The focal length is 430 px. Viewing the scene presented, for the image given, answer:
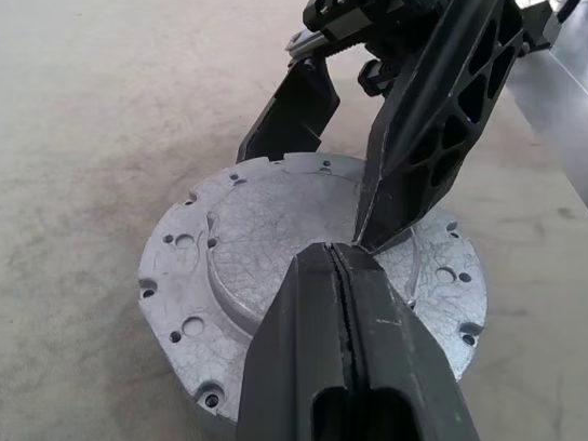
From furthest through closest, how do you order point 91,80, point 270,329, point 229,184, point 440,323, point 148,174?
point 91,80, point 148,174, point 229,184, point 440,323, point 270,329

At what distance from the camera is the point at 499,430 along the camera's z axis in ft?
0.352

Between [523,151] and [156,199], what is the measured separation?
0.534 feet

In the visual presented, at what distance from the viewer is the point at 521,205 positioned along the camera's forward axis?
0.166 metres

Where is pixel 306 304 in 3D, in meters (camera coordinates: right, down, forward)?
(0.002, 0.014, 0.072)

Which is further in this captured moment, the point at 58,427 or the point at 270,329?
the point at 58,427

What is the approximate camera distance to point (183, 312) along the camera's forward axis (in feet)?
0.327

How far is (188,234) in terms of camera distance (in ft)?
0.391

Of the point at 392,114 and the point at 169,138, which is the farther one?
the point at 169,138

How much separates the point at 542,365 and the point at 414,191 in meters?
0.063

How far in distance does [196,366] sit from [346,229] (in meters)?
0.056

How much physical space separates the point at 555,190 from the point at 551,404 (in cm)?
9.5

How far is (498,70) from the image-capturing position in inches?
4.55

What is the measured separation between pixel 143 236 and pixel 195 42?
0.171 metres

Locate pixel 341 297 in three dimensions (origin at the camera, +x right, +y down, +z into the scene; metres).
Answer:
(0.008, 0.014, 0.074)

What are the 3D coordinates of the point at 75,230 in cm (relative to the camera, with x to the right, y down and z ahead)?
(-8.3, 0.4, 15.8)

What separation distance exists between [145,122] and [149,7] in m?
0.161

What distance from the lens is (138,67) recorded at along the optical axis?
0.251 m

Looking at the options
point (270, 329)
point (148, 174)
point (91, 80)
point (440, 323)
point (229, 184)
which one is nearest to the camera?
point (270, 329)

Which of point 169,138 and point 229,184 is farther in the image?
point 169,138

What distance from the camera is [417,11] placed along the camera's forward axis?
123mm

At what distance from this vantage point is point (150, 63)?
10.06 inches

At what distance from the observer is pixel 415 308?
10.2 centimetres
